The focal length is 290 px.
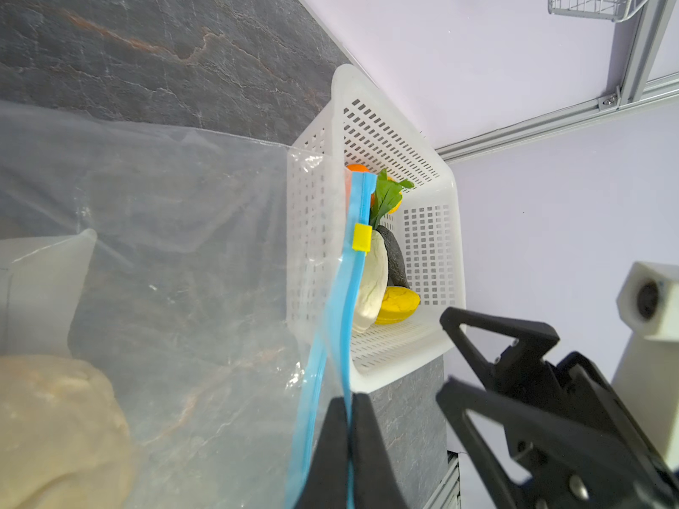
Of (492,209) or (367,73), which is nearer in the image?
(367,73)

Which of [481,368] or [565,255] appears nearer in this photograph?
[481,368]

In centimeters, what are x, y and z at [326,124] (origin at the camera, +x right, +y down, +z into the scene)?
(-1.1, -10.1, 23.8)

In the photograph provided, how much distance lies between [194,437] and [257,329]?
90 millimetres

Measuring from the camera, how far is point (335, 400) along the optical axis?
0.090 meters

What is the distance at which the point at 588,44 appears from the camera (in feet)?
1.549

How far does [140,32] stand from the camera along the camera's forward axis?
21.6 cm

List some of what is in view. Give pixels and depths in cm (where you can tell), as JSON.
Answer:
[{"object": "blue zipper", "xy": [356, 211]}, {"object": "yellow slider", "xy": [360, 236], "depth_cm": 10.0}]

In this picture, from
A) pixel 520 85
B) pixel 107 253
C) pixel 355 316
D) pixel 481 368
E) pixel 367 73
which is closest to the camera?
pixel 107 253

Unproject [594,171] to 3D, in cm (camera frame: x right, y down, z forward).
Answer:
(55.2, -16.7, 60.8)

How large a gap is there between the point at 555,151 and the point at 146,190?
79.8 cm

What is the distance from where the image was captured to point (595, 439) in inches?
4.97

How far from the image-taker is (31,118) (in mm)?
167

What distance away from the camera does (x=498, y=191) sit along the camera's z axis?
717 millimetres

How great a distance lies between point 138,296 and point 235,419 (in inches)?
5.04

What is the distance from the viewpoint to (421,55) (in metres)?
0.497

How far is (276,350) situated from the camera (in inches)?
11.54

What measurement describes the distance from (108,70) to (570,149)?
2.675 ft
